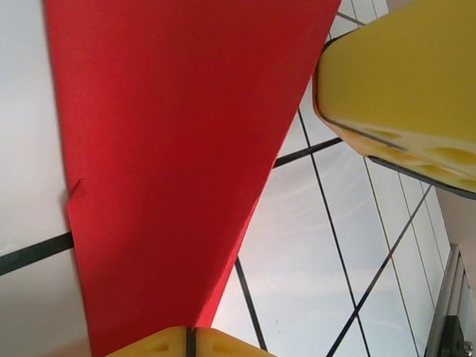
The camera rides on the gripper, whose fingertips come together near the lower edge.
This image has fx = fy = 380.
What is the Euclidean distance from the gripper fingertips to the red paper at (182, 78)? I need it in metres.
About 0.081m straight-line.
